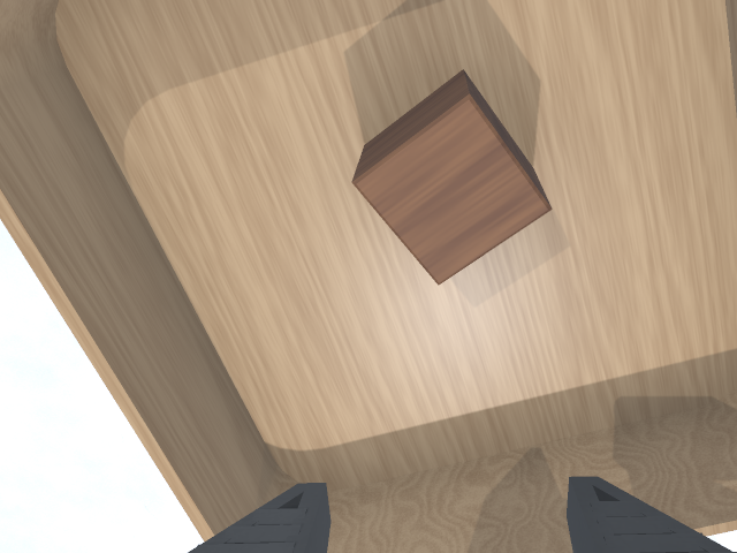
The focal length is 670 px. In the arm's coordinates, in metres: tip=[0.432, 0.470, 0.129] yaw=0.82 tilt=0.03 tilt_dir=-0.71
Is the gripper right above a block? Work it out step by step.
Block: at (450, 180)
Where the gripper would land: (439, 196)
Error right in the image ≈ 0.004 m
Error up in the image ≈ 0.006 m
Image right, in the arm's axes = (cos(yaw), sin(yaw)) = (cos(0.82), sin(0.82)) = (0.682, 0.731)
Image up, in the arm's axes = (-sin(yaw), cos(yaw)) = (-0.731, 0.682)
Move = error right × image right + error up × image up = 0.004 × (0.682, 0.731) + 0.006 × (-0.731, 0.682) = (-0.002, 0.007) m
Target = tip + move = (0.432, 0.470) + (-0.002, 0.007) = (0.430, 0.477) m
Distance to move = √((-0.002)² + 0.007²) = 0.007 m
Lined up (within 0.02 m)? 0.007 < 0.02, so yes
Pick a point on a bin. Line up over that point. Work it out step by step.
Bin: at (337, 330)
Where the gripper would land: (439, 196)
Error right in the image ≈ -0.052 m
Error up in the image ≈ -0.088 m
Image right, in the arm's axes = (cos(yaw), sin(yaw)) = (cos(0.82), sin(0.82)) = (0.682, 0.731)
Image up, in the arm's axes = (-sin(yaw), cos(yaw)) = (-0.731, 0.682)
Move = error right × image right + error up × image up = -0.052 × (0.682, 0.731) + (-0.088) × (-0.731, 0.682) = (0.029, -0.098) m
Target = tip + move = (0.432, 0.470) + (0.029, -0.098) = (0.461, 0.372) m
Distance to move = √(0.029² + (-0.098)²) = 0.102 m
Lined up already (within 0.02 m)? 0.102 ≥ 0.02, so no
